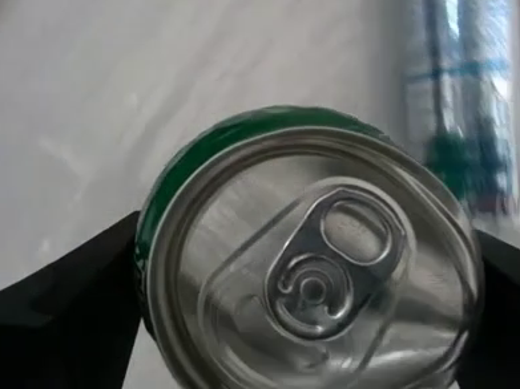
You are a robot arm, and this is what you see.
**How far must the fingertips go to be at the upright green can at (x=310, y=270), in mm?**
roughly 37 mm

